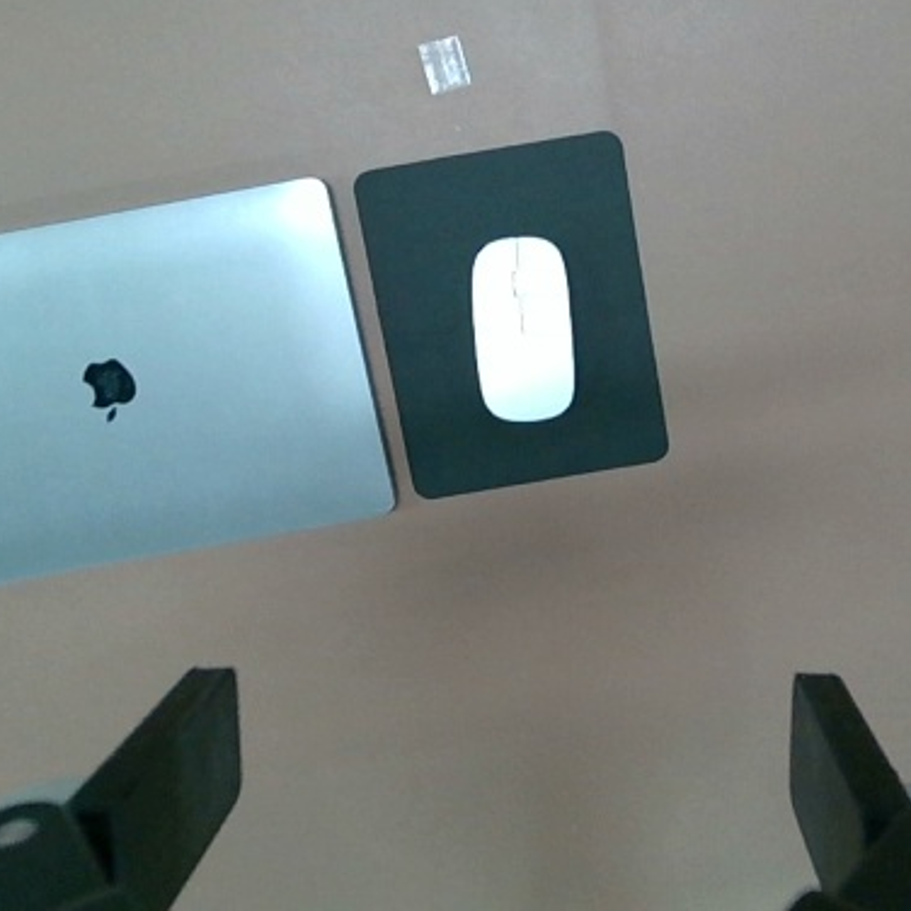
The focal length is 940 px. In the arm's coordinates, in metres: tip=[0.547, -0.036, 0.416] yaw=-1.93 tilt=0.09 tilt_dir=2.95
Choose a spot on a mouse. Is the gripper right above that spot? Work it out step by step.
Mouse: pixel (524, 335)
Spot straight below the gripper: (549, 319)
Error right in the image ≈ -0.015 m
Error up in the image ≈ -0.010 m
Image right, in the arm's axes = (cos(yaw), sin(yaw)) = (cos(-1.93), sin(-1.93)) = (-0.352, -0.936)
Image up, in the arm's axes = (-sin(yaw), cos(yaw)) = (0.936, -0.352)
Move = error right × image right + error up × image up = -0.015 × (-0.352, -0.936) + (-0.010) × (0.936, -0.352) = (-0.004, 0.018) m
New position = tip + move = (0.547, -0.036) + (-0.004, 0.018) = (0.543, -0.018) m
Length of the move = √((-0.004)² + 0.018²) = 0.018 m
Lined up (within 0.02 m)? 0.018 < 0.02, so yes
